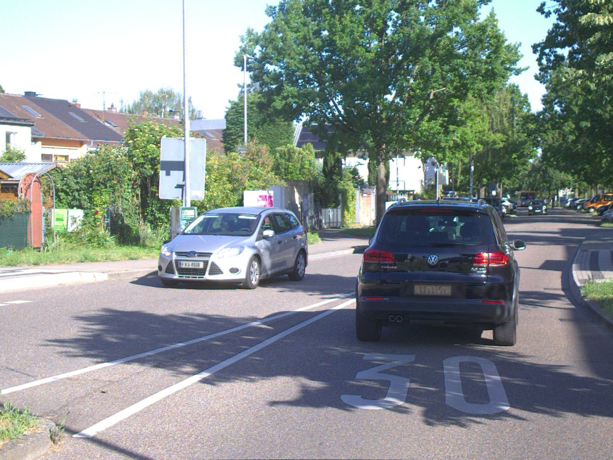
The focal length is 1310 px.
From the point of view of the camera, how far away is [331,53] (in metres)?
57.5

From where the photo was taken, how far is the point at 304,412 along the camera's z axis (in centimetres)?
978

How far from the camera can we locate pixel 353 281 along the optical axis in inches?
997

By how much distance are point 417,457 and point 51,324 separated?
29.0 feet

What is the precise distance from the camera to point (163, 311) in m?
18.1

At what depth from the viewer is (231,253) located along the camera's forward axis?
77.2 feet

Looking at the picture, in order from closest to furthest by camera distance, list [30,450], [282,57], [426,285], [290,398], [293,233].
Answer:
[30,450], [290,398], [426,285], [293,233], [282,57]

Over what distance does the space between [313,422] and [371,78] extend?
47324 mm

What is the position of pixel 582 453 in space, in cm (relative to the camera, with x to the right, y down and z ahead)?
(177, 142, 844)

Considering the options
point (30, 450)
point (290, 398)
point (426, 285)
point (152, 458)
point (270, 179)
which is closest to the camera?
point (30, 450)

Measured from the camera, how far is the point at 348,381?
1144 centimetres

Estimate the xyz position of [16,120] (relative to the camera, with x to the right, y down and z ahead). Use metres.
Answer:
(-15.39, -5.76, 69.49)

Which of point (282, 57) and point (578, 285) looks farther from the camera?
point (282, 57)

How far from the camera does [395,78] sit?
55.6 meters

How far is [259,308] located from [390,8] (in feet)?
127

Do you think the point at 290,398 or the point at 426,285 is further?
the point at 426,285

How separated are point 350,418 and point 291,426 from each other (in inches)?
23.3

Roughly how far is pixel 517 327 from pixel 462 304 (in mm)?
895

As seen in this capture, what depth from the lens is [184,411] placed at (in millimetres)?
9556

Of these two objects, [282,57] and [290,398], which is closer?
[290,398]

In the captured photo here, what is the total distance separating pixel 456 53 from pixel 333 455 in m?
52.0

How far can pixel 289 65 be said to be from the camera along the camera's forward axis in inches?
2309

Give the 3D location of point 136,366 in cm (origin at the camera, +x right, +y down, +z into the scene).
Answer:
(-158, 127, 1223)
